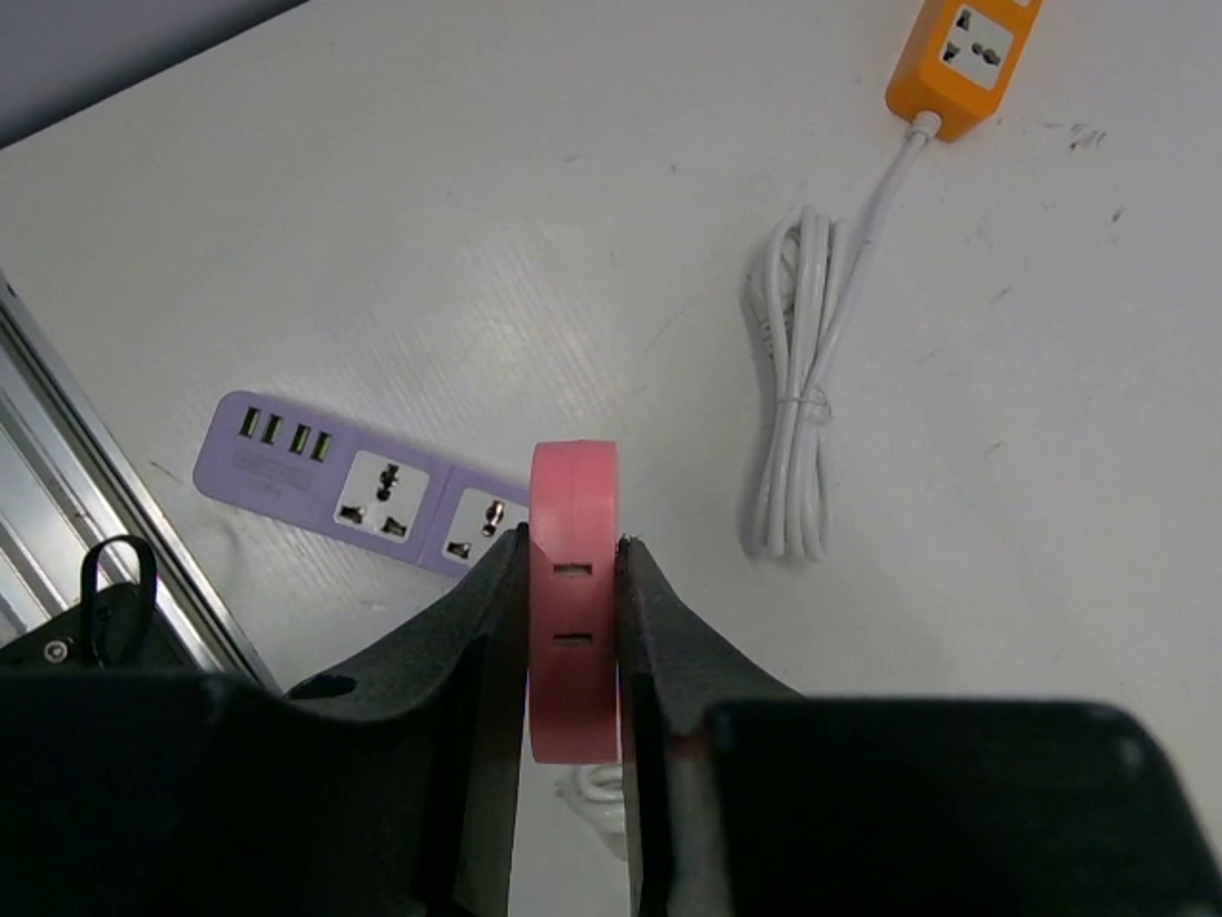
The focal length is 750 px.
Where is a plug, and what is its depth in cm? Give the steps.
Pixel: (961, 56)
Edge pixels: (911, 36), (1010, 77)
Span in pixels = sqrt((1010 - 911)^2 + (77 - 36)^2) = 107 px
Real span ≈ 5.5 cm
Distance from the camera = focal length * real span / span in pixels = 750 * 5.5 / 107 = 38.6 cm
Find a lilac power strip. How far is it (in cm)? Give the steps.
Pixel: (281, 459)
Edge pixels: (344, 542), (379, 437)
Span in pixels = sqrt((379 - 344)^2 + (542 - 437)^2) = 111 px
Real span ≈ 4.9 cm
Distance from the camera = focal length * real span / span in pixels = 750 * 4.9 / 111 = 33.1 cm
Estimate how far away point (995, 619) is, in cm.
41.8
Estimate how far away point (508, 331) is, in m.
0.369
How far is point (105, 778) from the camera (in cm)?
3.2
